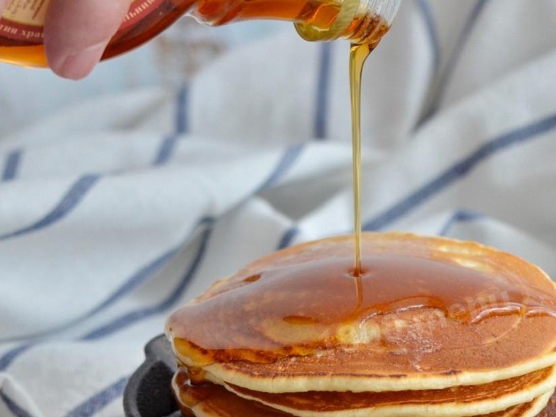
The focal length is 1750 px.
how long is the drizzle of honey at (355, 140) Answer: Around 80 millimeters, longest side.
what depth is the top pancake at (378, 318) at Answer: Estimated at 505 millimeters.
